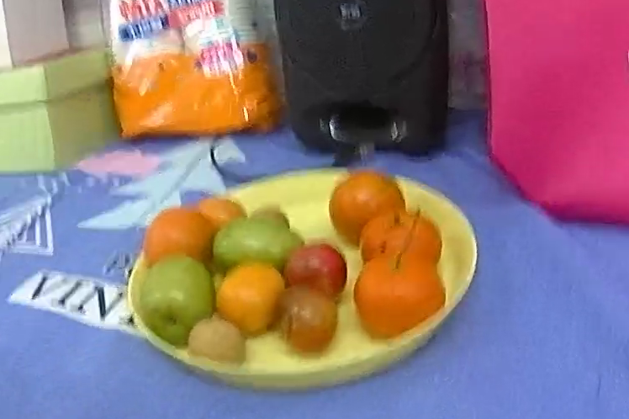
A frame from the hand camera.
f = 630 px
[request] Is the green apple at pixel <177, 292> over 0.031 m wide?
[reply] yes
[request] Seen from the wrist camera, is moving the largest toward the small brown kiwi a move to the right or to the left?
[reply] left
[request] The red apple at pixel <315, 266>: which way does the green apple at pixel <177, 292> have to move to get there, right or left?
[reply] right
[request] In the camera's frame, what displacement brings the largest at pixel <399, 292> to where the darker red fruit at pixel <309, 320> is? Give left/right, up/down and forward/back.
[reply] 0.041 m to the left, 0.013 m down, 0.007 m forward
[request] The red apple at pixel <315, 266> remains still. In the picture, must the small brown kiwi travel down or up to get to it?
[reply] up
